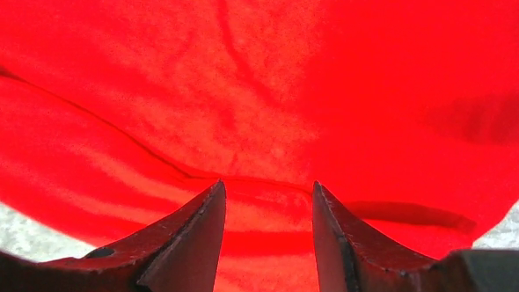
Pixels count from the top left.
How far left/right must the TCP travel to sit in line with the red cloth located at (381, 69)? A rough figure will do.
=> 6 centimeters right
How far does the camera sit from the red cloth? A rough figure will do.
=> Around 19 centimeters
